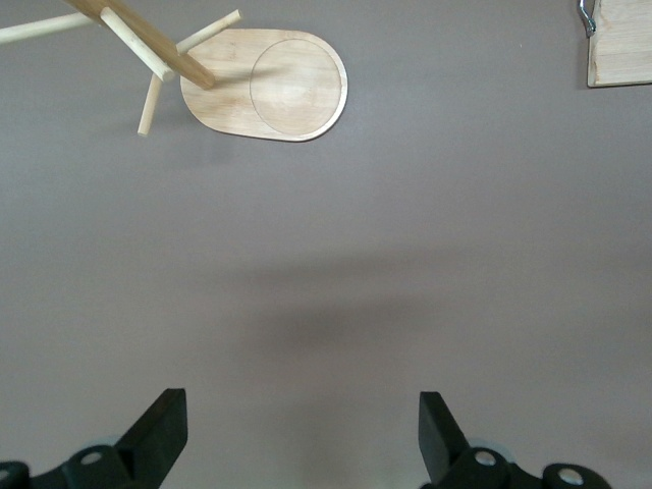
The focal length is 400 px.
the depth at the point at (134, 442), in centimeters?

Around 11.4 cm.

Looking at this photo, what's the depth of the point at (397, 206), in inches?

It's 21.6 in away.

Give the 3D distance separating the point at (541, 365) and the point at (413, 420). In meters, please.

Around 0.209 m.

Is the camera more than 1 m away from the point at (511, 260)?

No.

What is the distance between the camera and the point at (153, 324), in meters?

I'd estimate 0.589 m.

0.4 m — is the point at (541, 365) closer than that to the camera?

No.

